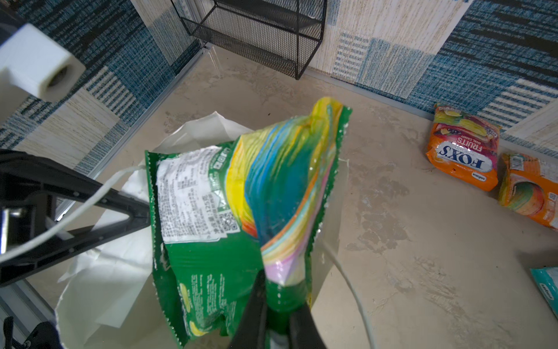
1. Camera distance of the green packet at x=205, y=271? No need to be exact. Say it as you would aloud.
Five inches
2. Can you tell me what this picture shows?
A colourful green packet is held up close to the camera above a white bag on a beige surface, with orange and red packages, a black mesh rack and a blue-and-white patterned backdrop behind it.
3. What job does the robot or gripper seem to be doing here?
It seems to be moving a packet into or out of a white bag.
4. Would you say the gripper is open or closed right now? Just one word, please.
Closed
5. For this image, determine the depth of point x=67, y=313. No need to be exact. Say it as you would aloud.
Five inches
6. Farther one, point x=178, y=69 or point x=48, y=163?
Point x=178, y=69
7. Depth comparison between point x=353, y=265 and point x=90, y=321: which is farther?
Point x=353, y=265
